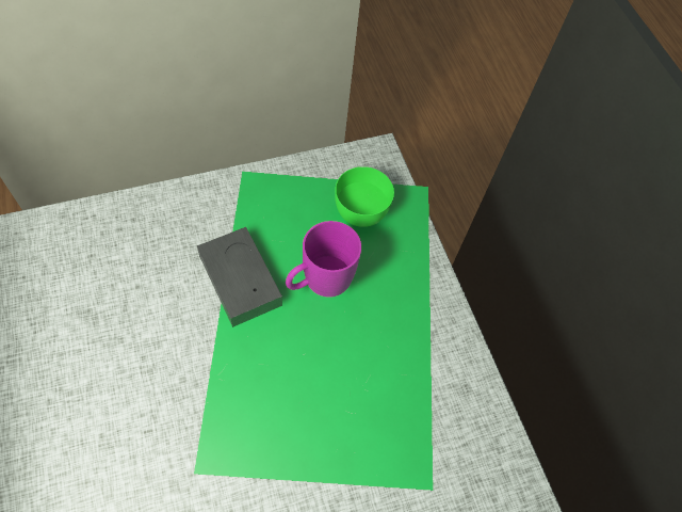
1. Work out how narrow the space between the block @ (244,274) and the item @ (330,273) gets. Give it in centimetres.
1.4
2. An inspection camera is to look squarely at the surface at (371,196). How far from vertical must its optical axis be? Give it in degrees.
0
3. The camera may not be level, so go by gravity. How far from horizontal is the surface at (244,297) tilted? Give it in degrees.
0
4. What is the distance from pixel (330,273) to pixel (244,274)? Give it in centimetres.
14.5
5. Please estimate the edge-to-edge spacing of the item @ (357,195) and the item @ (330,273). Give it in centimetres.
5.8
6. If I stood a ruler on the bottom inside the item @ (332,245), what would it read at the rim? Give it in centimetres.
9.4
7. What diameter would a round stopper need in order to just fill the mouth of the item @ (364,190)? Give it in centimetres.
9.6
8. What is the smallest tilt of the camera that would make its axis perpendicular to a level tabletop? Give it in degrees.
29
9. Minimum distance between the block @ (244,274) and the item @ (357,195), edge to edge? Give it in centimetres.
15.4
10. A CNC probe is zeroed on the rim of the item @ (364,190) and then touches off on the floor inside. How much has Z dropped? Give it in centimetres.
3.8
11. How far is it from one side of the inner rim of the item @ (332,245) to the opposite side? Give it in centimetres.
8.2
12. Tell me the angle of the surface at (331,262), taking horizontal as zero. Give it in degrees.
2
